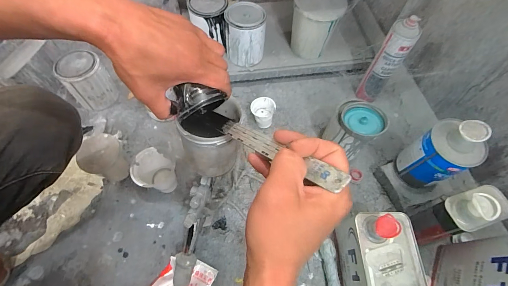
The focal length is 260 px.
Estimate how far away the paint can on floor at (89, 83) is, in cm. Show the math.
Edges: (68, 52), (104, 109)
Actual size ~ 18.4 cm
Size in pixels = sqrt((104 - 68)**2 + (109 - 52)**2) = 67 px
Depth = focal length * actual size / size in pixels = 260 * 18.4 / 67 = 71.4 cm
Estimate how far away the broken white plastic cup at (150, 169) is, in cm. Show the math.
Edges: (129, 169), (175, 169)
Actual size ~ 10.5 cm
Size in pixels = 175 - 129 = 46 px
Depth = focal length * actual size / size in pixels = 260 * 10.5 / 46 = 59.3 cm
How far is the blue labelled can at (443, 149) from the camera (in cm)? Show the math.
Edges: (394, 168), (491, 129)
Actual size ~ 21.4 cm
Size in pixels = sqrt((491 - 394)**2 + (168 - 129)**2) = 105 px
Depth = focal length * actual size / size in pixels = 260 * 21.4 / 105 = 53.0 cm
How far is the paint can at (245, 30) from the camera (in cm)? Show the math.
Edges: (245, 1), (245, 67)
Actual size ~ 18.2 cm
Size in pixels = 67 - 1 = 66 px
Depth = focal length * actual size / size in pixels = 260 * 18.2 / 66 = 71.7 cm
